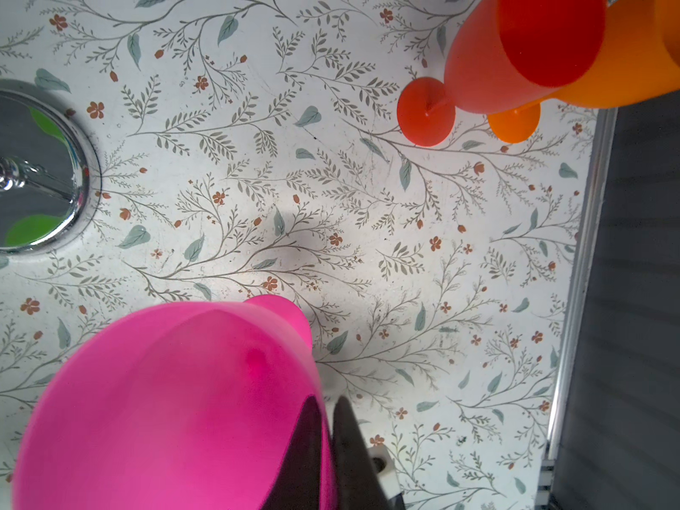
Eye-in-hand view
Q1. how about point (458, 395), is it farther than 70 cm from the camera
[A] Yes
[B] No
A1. B

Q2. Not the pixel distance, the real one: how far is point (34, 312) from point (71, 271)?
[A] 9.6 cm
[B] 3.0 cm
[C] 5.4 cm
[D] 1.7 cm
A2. C

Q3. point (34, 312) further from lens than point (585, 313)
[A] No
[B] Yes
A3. A

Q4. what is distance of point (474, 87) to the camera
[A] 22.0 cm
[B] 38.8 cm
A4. A

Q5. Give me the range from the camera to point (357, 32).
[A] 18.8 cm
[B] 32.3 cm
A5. B

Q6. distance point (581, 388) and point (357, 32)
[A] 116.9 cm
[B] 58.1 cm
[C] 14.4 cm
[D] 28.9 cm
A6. B

